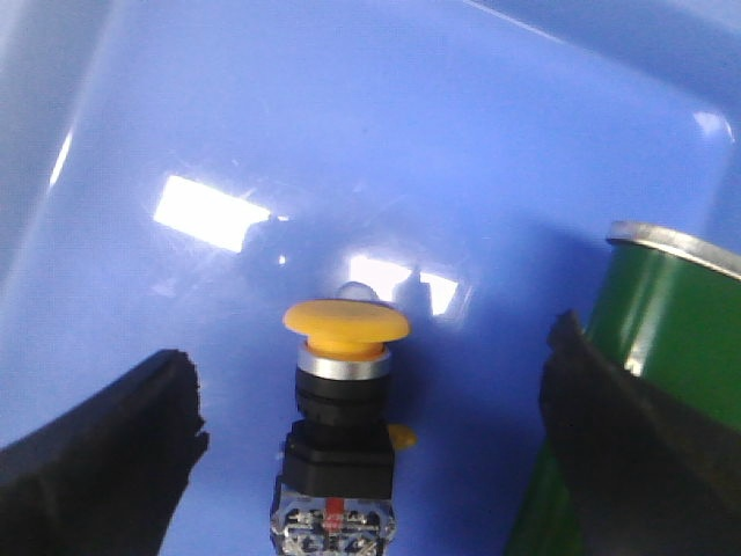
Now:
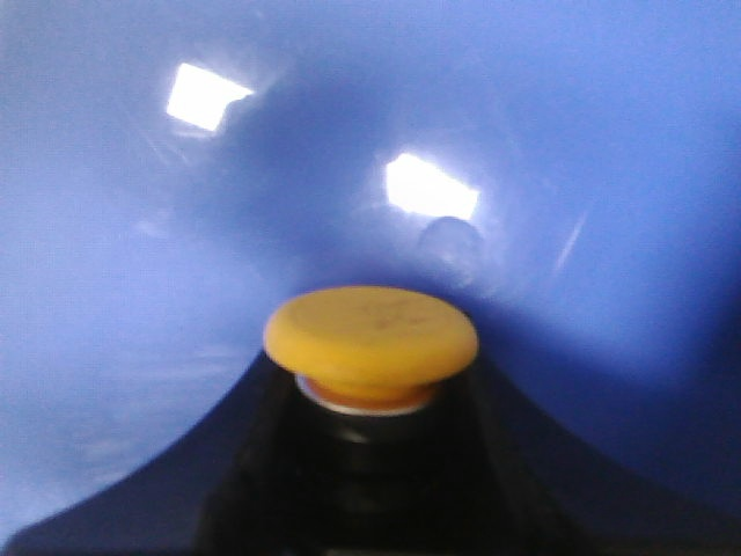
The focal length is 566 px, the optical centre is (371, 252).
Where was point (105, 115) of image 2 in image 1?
[139, 221]
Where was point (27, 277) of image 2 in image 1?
[80, 323]
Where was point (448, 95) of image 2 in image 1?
[349, 208]
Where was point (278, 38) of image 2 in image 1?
[246, 176]
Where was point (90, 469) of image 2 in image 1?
hidden
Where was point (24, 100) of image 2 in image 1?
[90, 212]
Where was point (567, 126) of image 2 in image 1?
[423, 226]
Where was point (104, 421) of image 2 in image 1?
hidden
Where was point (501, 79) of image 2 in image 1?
[381, 199]
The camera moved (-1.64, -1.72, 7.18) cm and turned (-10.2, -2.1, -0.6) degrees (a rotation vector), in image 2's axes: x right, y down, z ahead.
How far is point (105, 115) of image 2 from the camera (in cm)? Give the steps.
Same point in image 1: (139, 221)
Lens distortion: small
Without the rotation = (139, 221) rotated by (10.2, 2.1, 0.6) degrees = (158, 117)
Parallax in x = 158 − 105 = 53 px
Pixels from centre = 158 − 371 = -213 px
Depth = (focal length × move right − pixels from centre × move ahead) / parallax = (566 × (-1.64) − (-213) × 7.18) / 53 = (-928.24 − (-1529.34)) / 53 = 601.1 / 53 = 11.3 cm
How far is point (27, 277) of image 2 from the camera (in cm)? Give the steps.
Same point in image 1: (80, 323)
Lens distortion: small
Without the rotation = (80, 323) rotated by (10.2, 2.1, 0.6) degrees = (107, 219)
Parallax in x = 107 − 27 = 80 px
Pixels from centre = 107 − 371 = -264 px
Depth = (focal length × move right − pixels from centre × move ahead) / parallax = (566 × (-1.64) − (-264) × 7.18) / 80 = (-928.24 − (-1895.52)) / 80 = 967.28 / 80 = 12.1 cm
